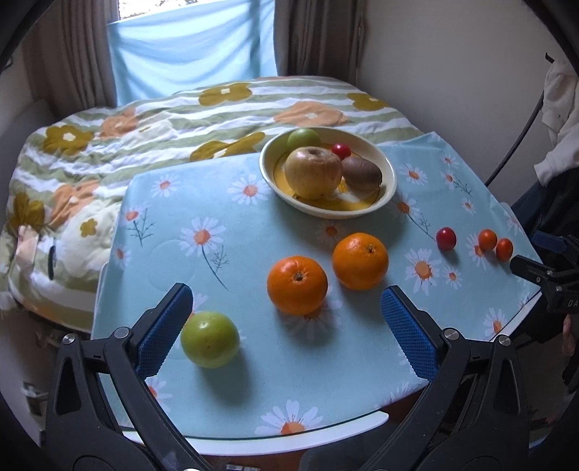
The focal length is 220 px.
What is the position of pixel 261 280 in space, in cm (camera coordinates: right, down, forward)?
(-2.9, 6.4, 23.3)

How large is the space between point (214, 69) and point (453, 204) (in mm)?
1515

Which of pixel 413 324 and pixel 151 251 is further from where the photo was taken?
pixel 151 251

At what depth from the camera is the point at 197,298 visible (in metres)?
0.216

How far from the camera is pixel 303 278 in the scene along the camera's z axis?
191 mm

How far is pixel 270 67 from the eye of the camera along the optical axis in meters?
1.291

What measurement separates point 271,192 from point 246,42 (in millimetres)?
1406

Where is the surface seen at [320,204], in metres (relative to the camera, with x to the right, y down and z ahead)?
(0.042, -0.022, 0.292)

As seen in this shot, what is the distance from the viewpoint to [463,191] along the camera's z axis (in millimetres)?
341

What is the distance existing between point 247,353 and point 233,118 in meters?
0.829

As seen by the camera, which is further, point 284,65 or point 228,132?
point 284,65

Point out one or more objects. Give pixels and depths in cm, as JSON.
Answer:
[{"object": "daisy cloth", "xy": [217, 225], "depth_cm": 27.5}, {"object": "worktop", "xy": [253, 380], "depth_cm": 16.8}, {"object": "loose green fruit", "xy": [210, 339], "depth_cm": 14.9}, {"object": "large yellowish apple", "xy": [313, 172], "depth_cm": 24.8}, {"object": "brown kiwi-like fruit", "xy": [362, 173], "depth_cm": 28.8}]

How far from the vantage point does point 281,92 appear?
0.947 m

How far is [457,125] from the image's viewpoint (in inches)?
27.91

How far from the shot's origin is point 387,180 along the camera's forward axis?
0.306 metres

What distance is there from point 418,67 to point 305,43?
72.1 centimetres

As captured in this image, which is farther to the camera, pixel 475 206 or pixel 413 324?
pixel 475 206

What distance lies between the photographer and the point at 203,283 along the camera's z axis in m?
0.227
